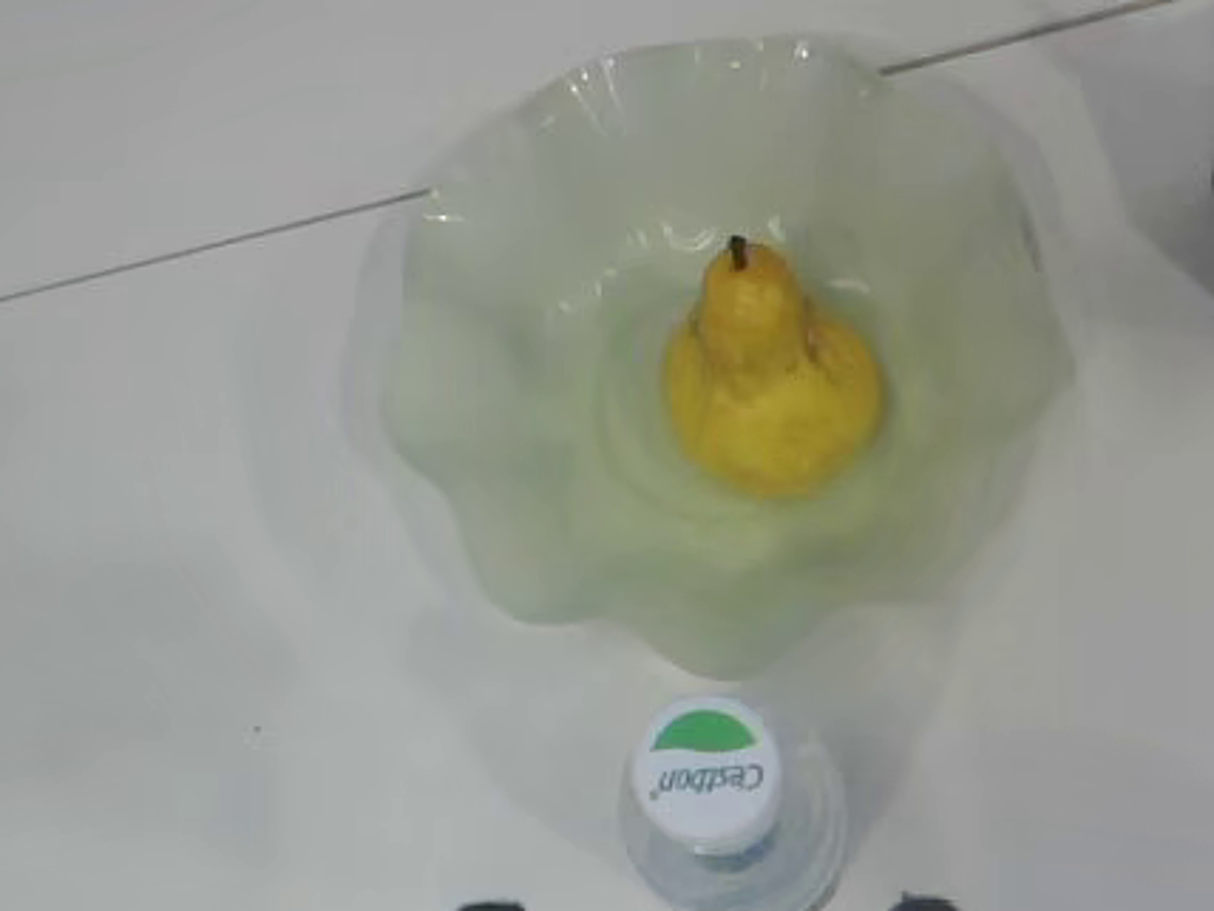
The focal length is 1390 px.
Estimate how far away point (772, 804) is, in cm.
28.9
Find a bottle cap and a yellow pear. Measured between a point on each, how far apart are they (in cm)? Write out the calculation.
Bottle cap: at (707, 759), depth ≈ 29.1 cm
Yellow pear: at (770, 384), depth ≈ 43.0 cm
Offset across the image ≈ 10.6 cm
Depth offset = 43.0 − 29.1 = 13.9 cm
Distance = √(offset across the image² + depth offset²) = √(10.6² + 13.9²) = 17.5 cm
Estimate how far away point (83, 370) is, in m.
0.531
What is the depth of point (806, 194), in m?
0.496
